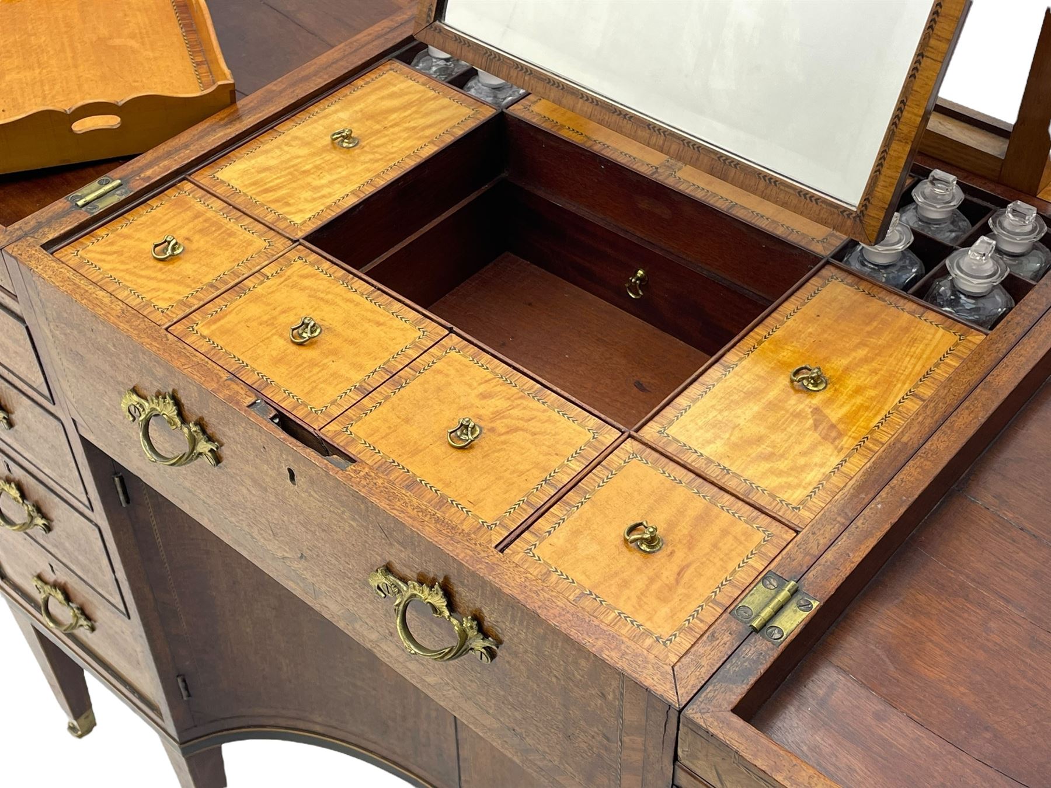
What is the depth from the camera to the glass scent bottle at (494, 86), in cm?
168.1
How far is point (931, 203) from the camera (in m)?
1.476
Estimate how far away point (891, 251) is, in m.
1.448
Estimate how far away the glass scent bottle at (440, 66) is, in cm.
172.1
